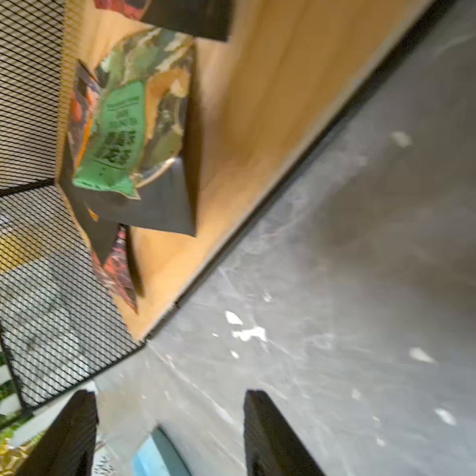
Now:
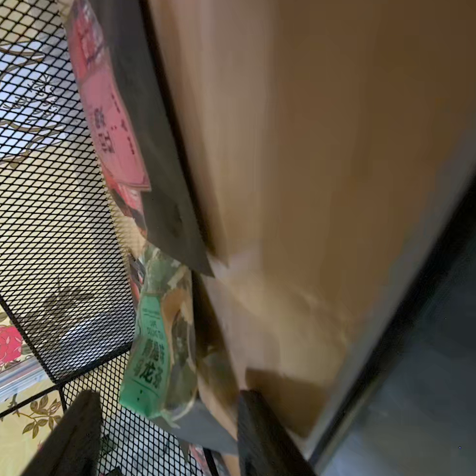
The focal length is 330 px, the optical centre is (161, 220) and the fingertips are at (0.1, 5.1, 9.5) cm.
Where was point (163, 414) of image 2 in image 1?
[128, 182]
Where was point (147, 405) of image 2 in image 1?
[110, 178]
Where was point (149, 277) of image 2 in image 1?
[128, 67]
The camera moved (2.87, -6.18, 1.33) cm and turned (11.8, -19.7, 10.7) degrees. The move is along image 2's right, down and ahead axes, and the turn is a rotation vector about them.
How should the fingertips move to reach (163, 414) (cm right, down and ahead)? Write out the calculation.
Match in image 1: (128, 182)
Lens distortion: small, but non-square pixels can throw off triangulation
Depth: about 12.8 cm
Right of the camera: about 0.1 cm
Down from the camera: about 7.0 cm
From the fingertips = (right, down, depth) - fingertips = (0.1, 7.0, 12.8) - (0.1, 5.1, 9.5) = (0.0, 1.9, 3.3) cm
Between the fingers? no
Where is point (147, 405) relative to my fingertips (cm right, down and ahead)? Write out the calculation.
Match in image 1: (110, 178)
Lens distortion: small, but non-square pixels can throw off triangulation
Depth: about 12.8 cm
Right of the camera: about -0.5 cm
Down from the camera: about 6.7 cm
From the fingertips = (right, down, depth) - fingertips = (-0.5, 6.7, 12.8) - (0.1, 5.1, 9.5) = (-0.6, 1.6, 3.3) cm
Between the fingers? no
